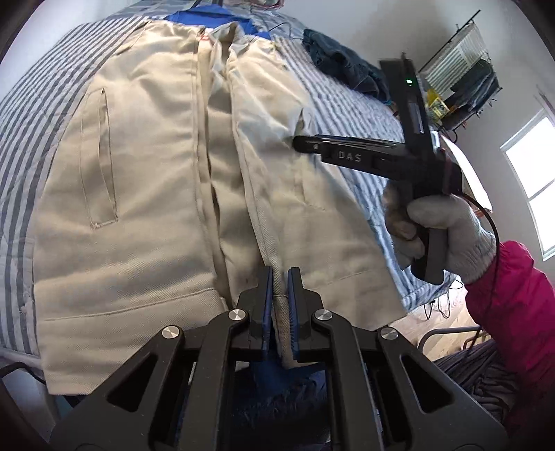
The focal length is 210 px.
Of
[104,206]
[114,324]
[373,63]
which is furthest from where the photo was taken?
[373,63]

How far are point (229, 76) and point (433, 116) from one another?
255.8 cm

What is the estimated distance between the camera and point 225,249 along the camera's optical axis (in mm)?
130

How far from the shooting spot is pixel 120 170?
0.123 meters

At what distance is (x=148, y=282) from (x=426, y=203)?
195 mm

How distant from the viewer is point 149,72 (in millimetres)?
176

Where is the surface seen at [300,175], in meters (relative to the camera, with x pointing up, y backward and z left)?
(0.042, -0.197, -0.021)

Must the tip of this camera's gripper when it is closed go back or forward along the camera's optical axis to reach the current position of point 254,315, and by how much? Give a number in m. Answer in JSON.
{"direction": "back", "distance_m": 0.049}

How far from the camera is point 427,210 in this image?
0.442 feet

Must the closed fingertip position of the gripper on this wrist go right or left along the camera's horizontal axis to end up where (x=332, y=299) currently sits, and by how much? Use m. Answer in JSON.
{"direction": "right", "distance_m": 0.039}

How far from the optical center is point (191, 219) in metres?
0.125

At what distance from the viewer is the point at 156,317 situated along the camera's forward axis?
0.297 ft

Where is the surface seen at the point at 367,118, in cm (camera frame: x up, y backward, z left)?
(22.5, -40.6, -19.6)

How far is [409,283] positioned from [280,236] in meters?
0.210

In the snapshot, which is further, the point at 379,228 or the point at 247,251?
the point at 379,228

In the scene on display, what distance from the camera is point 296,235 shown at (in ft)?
0.519

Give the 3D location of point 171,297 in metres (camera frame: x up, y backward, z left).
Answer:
(-0.041, -0.098, 0.057)

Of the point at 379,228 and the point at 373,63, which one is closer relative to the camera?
the point at 379,228

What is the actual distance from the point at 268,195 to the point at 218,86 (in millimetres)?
149

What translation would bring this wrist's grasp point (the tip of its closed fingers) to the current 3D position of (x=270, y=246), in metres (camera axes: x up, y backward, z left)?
(0.018, -0.005, 0.005)

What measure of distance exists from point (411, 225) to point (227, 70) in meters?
0.275

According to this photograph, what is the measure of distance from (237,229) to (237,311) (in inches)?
2.65

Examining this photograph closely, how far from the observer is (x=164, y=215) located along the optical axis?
121 millimetres

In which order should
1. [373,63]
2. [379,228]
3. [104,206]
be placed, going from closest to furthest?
[104,206] < [379,228] < [373,63]

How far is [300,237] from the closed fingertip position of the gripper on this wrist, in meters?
0.040

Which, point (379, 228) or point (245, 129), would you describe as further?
point (379, 228)

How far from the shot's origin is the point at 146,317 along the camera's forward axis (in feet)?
0.290
